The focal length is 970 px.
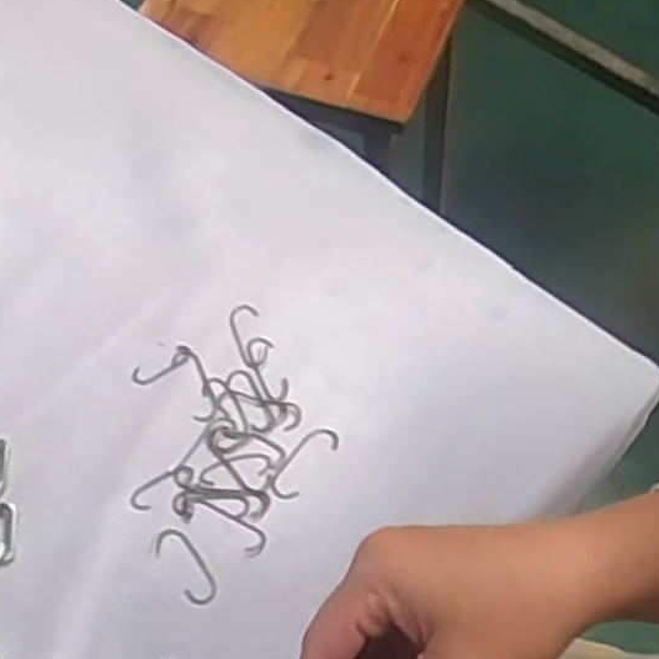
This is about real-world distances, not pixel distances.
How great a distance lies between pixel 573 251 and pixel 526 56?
0.396 metres

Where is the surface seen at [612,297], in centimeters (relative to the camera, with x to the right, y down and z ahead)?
(52.2, -5.9, 174.9)

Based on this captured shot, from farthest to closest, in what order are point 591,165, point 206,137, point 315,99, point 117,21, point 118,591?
1. point 591,165
2. point 315,99
3. point 117,21
4. point 206,137
5. point 118,591

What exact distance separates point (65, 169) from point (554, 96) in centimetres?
108.5

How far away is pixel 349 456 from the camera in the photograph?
0.517 m

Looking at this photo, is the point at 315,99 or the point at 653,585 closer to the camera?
the point at 653,585

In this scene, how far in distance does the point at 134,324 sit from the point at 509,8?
108.4 centimetres

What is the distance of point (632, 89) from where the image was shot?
1.345 meters

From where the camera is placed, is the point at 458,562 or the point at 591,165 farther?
the point at 591,165

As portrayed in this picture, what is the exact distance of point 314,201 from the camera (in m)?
0.607

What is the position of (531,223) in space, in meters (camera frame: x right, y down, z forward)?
(0.359, -0.188, 1.701)

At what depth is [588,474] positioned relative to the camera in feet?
1.718

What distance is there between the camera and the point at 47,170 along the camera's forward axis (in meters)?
0.613

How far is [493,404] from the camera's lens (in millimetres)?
539

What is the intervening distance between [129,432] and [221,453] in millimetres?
51

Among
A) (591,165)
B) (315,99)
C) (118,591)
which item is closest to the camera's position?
(118,591)

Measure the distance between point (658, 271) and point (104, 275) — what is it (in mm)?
1344

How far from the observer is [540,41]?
1421 millimetres

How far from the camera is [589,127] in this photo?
1560mm

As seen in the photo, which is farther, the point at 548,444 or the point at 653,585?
the point at 548,444

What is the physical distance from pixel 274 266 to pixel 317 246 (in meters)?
0.029

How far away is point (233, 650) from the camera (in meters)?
0.457

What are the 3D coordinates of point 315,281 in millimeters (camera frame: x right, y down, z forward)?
(-7, -28, 571)
